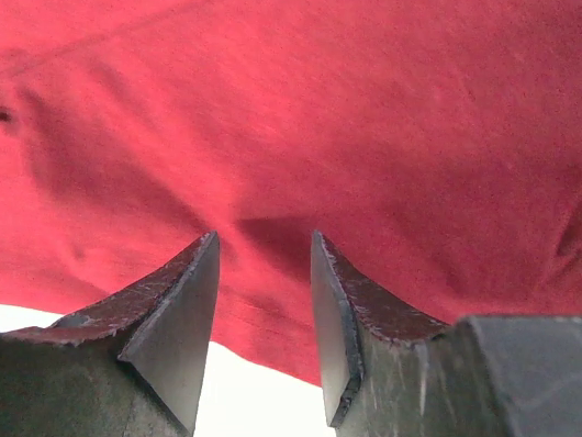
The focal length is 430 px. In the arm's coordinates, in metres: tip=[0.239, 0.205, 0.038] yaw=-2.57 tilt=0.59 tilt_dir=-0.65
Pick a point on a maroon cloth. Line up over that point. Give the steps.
Maroon cloth: pixel (405, 94)
Where the gripper would land: (282, 215)
Offset right in the picture: about 0.044 m
Offset up in the picture: about 0.049 m
Picture right, in the arm's axes = (cos(yaw), sin(yaw)) = (cos(-2.57), sin(-2.57)) = (-0.841, -0.541)
Picture up, in the arm's axes = (-sin(yaw), cos(yaw)) = (0.541, -0.841)
Move = offset right * picture right + offset up * picture up = 0.044 * (-0.841, -0.541) + 0.049 * (0.541, -0.841) = (-0.010, -0.065) m
New position = tip + move = (0.239, 0.205) + (-0.010, -0.065) = (0.229, 0.140) m
Length of the move = sqrt((-0.010)^2 + (-0.065)^2) = 0.066 m
Lined up before moving (within 0.02 m)? 0.066 >= 0.02, so no
